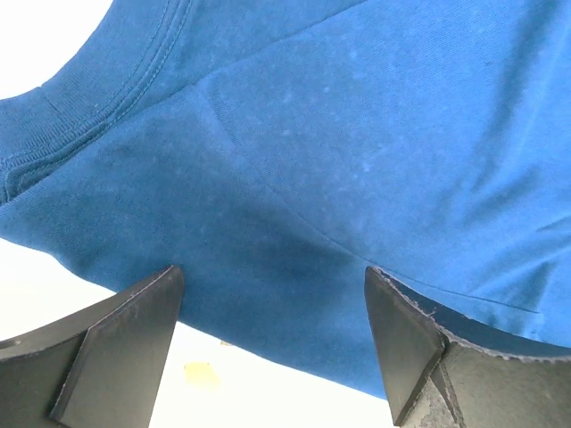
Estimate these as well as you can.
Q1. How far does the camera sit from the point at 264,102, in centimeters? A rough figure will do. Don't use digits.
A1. fourteen centimetres

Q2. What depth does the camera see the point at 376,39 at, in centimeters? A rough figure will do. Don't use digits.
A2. fourteen centimetres

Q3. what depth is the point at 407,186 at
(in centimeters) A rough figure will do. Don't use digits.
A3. sixteen centimetres

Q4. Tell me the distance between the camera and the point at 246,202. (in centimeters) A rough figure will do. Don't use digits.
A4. fifteen centimetres

